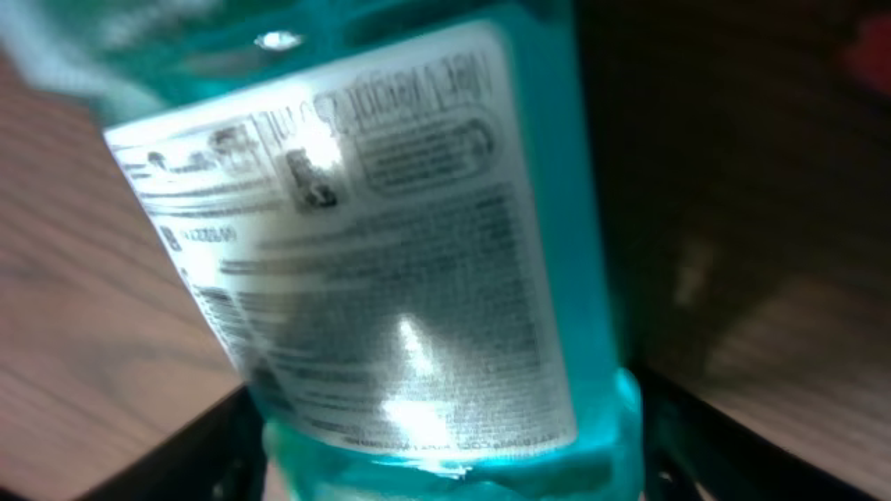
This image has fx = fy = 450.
how far left or right do the fingers have to go to be in line with the teal mouthwash bottle
Answer:
1.1 cm to the left
how far left or right do the fingers have to go to be in line with the white label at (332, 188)
Answer:
1.4 cm to the left
